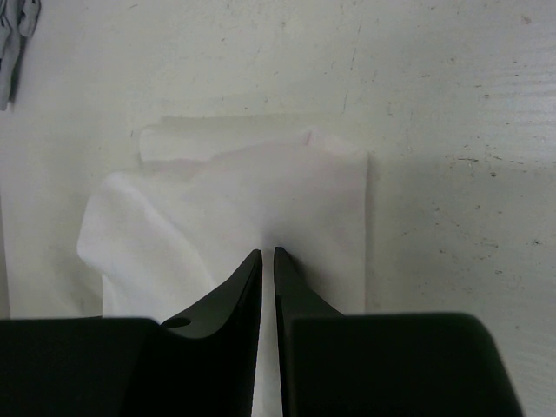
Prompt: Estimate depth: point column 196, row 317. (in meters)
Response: Approx. 0.08 m.

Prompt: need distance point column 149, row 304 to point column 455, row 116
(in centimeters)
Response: Approx. 18 cm.

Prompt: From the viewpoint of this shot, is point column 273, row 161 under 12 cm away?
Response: No.

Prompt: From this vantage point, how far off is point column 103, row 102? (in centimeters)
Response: Approx. 28 cm.

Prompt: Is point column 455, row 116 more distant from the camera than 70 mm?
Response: Yes.

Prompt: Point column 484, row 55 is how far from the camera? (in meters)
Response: Approx. 0.11 m.

